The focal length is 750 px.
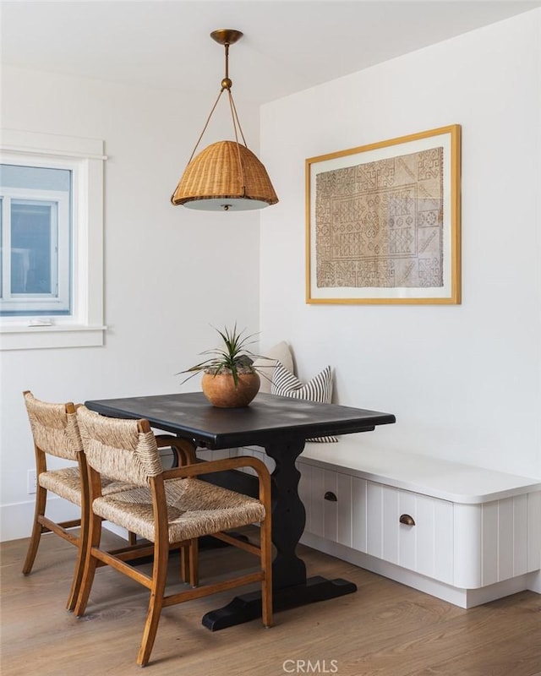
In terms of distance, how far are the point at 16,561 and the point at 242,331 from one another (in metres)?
1.95

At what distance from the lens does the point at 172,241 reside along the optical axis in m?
4.47

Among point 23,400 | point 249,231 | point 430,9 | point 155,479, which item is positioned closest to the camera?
point 155,479

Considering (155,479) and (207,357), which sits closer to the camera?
(155,479)

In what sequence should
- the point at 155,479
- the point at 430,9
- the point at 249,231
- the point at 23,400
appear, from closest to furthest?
the point at 155,479 → the point at 430,9 → the point at 23,400 → the point at 249,231

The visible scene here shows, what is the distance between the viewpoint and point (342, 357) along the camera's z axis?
167 inches

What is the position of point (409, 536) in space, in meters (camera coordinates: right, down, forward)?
(0.58, 0.83, 3.13)

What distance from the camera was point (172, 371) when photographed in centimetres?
448

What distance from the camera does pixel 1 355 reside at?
3881 mm

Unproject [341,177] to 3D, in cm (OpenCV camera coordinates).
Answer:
(40, -91, 420)

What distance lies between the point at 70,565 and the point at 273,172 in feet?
8.67

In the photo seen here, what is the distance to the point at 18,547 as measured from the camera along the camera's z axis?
376 cm

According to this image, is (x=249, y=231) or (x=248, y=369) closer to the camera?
(x=248, y=369)

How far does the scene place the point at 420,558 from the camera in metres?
3.08

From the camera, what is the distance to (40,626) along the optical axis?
2.81 metres

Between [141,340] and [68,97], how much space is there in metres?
1.40

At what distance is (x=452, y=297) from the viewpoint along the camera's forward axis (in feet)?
11.5

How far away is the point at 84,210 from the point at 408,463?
2.23 metres

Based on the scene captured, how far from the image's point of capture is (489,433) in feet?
11.1

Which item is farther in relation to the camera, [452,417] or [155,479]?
[452,417]

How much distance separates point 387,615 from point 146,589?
102 cm

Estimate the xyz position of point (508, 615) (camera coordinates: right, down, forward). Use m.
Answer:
(0.93, 1.09, 2.93)

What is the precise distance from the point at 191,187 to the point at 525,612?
7.16 feet
